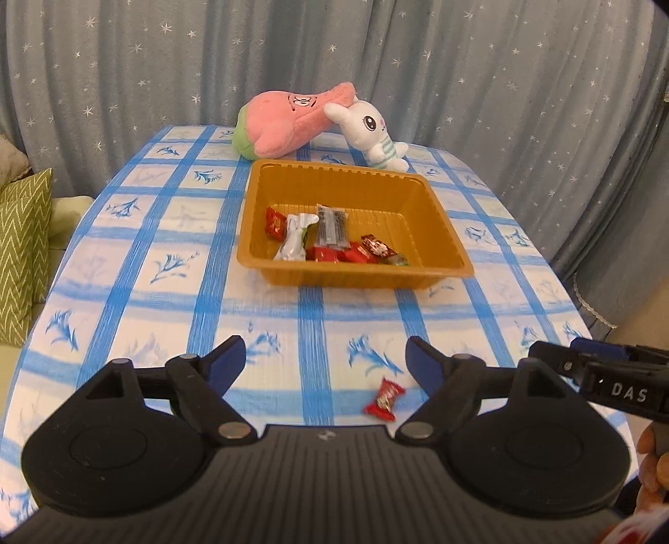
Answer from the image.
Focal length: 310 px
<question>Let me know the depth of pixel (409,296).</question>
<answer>15.1in</answer>
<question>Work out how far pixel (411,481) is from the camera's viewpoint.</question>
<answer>1.8in</answer>
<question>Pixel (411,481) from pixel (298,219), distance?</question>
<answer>15.3in</answer>
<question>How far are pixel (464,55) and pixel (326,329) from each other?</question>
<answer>31.5in</answer>
